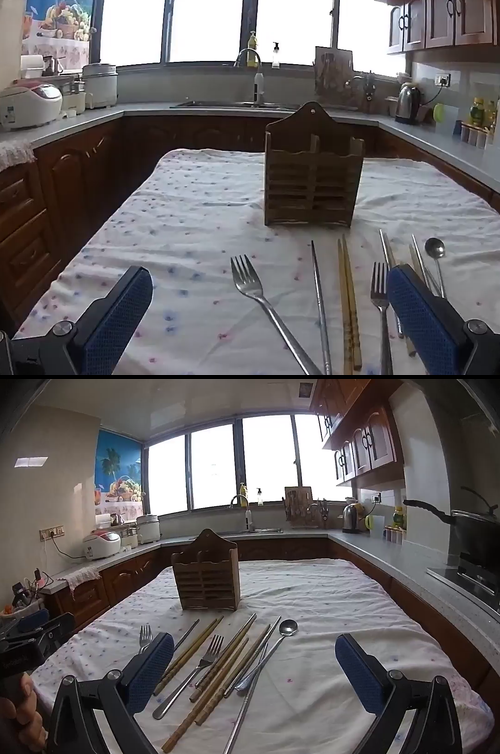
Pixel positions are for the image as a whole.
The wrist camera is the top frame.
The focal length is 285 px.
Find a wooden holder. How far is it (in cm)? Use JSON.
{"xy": [313, 173], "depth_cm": 41.4}
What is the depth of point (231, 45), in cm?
198.5
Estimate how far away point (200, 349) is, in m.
0.212
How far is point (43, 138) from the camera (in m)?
0.787
